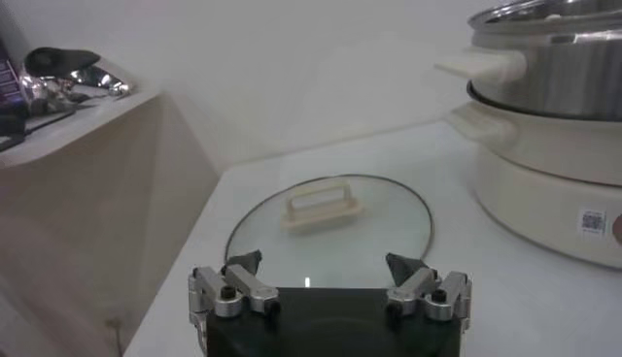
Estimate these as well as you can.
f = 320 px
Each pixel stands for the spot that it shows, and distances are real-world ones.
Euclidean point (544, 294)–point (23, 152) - 570 mm
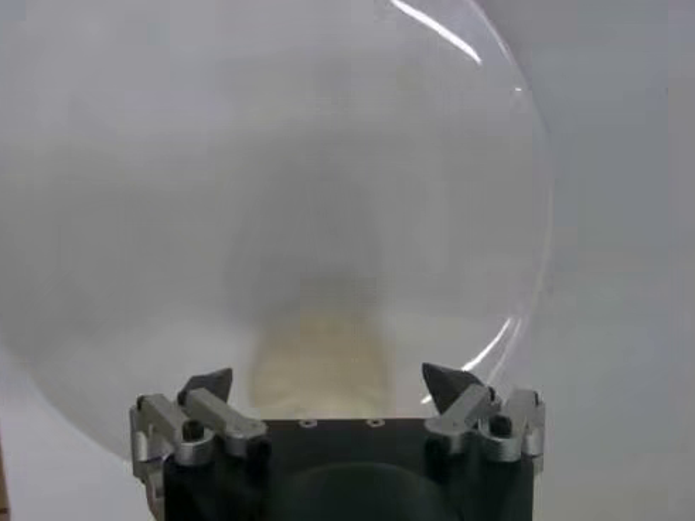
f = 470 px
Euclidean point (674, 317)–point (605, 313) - 58 mm
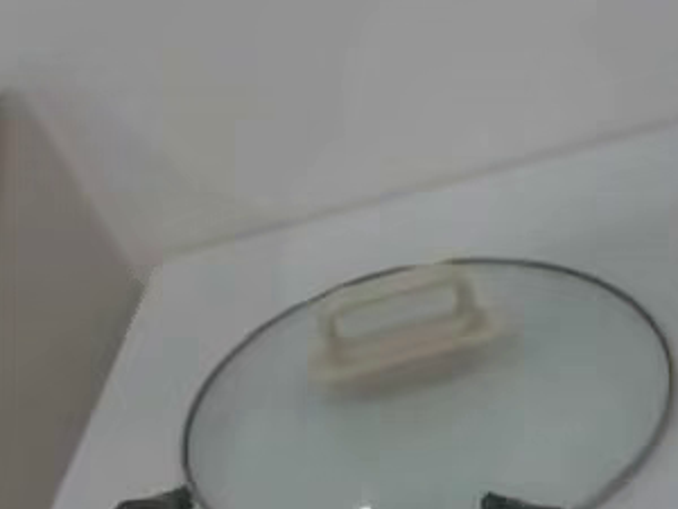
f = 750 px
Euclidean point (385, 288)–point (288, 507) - 131 mm
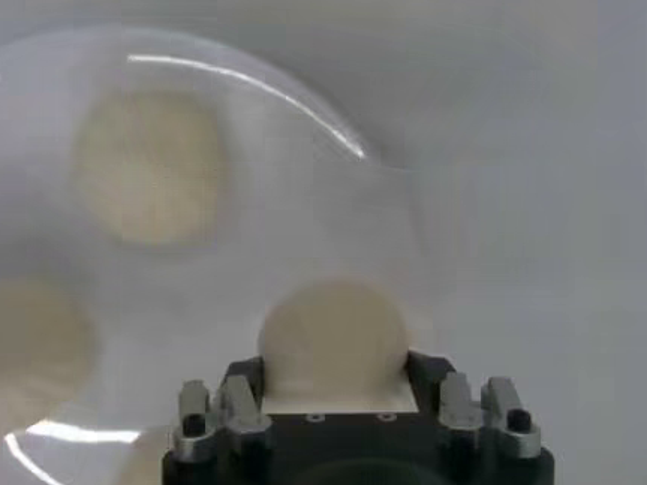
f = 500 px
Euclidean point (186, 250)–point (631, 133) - 327 mm
